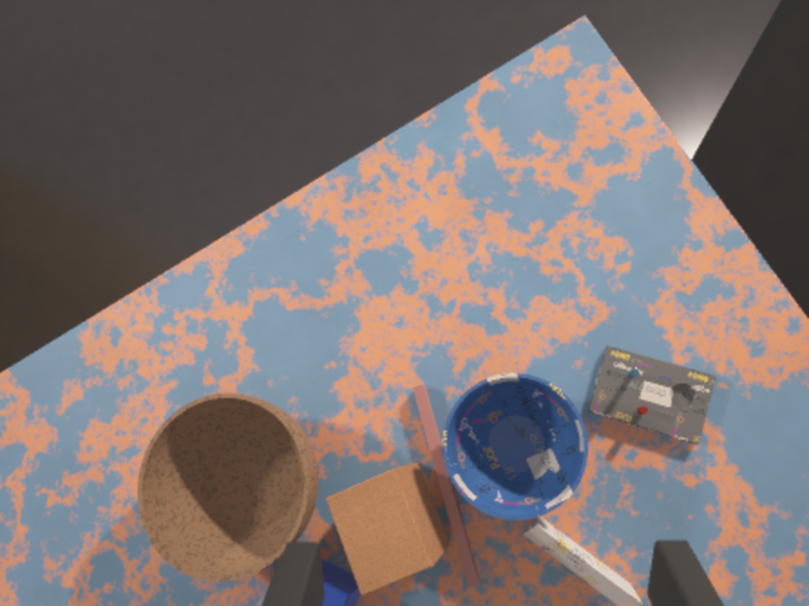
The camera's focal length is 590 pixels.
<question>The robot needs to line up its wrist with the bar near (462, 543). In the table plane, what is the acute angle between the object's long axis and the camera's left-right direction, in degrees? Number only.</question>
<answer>74</answer>
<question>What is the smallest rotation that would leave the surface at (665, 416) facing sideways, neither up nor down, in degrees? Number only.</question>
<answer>90</answer>
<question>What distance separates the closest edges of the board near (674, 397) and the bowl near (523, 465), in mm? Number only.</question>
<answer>22</answer>
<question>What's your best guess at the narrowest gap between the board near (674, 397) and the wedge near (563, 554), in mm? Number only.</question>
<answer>84</answer>
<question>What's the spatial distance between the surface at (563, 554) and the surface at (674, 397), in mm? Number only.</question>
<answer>137</answer>
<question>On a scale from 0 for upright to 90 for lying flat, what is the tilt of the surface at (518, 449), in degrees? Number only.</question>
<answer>90</answer>
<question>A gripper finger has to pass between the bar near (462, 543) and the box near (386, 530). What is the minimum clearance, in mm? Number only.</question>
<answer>6</answer>
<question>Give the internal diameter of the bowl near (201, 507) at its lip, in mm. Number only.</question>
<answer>122</answer>
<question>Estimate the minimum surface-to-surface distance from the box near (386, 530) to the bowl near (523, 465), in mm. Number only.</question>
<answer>27</answer>
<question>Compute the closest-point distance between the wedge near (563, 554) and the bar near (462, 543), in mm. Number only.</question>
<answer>40</answer>
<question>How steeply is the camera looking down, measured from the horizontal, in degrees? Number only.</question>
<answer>72</answer>
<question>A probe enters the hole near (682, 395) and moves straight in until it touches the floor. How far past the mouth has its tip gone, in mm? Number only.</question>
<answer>4</answer>
